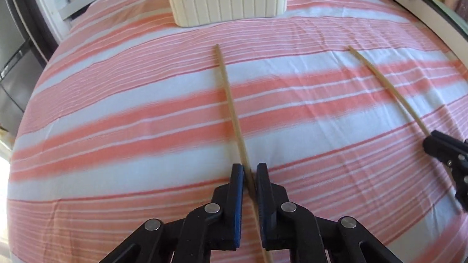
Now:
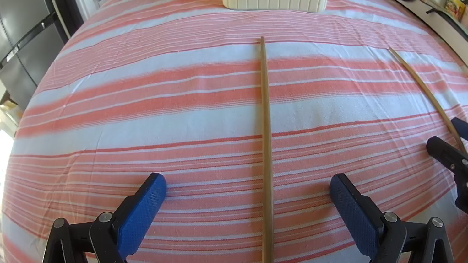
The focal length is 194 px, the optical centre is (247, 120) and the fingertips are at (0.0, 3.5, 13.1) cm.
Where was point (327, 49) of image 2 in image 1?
[281, 65]
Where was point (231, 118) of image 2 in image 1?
[172, 166]
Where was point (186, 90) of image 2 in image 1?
[133, 137]
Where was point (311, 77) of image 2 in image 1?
[255, 108]
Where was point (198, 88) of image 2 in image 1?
[142, 133]
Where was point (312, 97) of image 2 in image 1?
[254, 133]
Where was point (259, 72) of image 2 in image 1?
[202, 108]
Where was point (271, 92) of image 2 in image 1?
[212, 132]
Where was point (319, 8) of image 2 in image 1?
[278, 11]
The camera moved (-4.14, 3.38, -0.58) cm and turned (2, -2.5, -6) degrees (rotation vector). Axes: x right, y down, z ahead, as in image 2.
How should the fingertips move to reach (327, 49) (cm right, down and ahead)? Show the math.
In image 1: (281, 65)
Lens distortion: too large to triangulate
Depth by eye: about 18.8 cm
Right of the camera: about 8.7 cm
Down from the camera: about -7.7 cm
From the fingertips = (right, down, depth) - fingertips = (8.7, -7.7, 18.8) - (0.0, 3.5, 13.1) = (8.7, -11.2, 5.7) cm
If I closed now, would that point be between the fingertips? no
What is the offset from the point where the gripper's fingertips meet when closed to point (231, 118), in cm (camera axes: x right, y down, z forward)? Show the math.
In image 1: (172, 166)
Lens distortion: too large to triangulate
Depth by eye: about 13.7 cm
Right of the camera = (x - centre x) * depth / focal length = (231 - 247) * 13.7 / 194 = -1.1 cm
Down from the camera = (y - centre y) * depth / focal length = (118 - 120) * 13.7 / 194 = -0.1 cm
From the fingertips = (right, down, depth) - fingertips = (-1.1, -0.1, 13.7) - (0.0, 3.5, 13.1) = (-1.1, -3.6, 0.6) cm
If I closed now, would that point be between the fingertips? no
